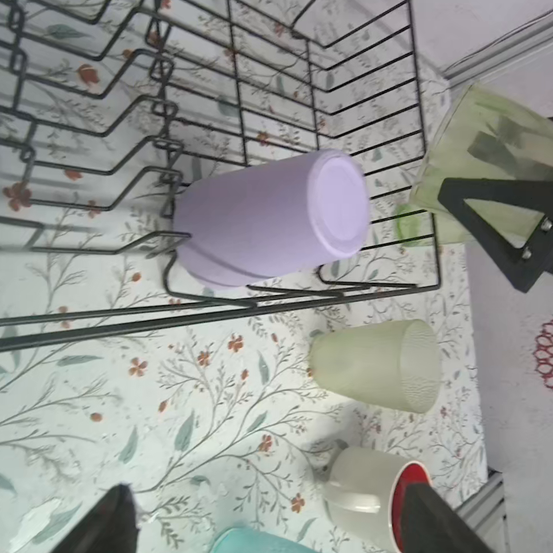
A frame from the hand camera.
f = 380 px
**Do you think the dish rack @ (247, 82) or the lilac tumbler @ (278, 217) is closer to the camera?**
lilac tumbler

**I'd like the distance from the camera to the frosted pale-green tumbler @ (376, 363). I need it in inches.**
13.5

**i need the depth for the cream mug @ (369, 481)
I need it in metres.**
0.374

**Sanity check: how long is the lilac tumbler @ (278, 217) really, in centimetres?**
13.4

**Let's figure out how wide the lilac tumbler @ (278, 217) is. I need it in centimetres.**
6.9

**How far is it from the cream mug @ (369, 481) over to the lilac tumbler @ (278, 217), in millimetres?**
276

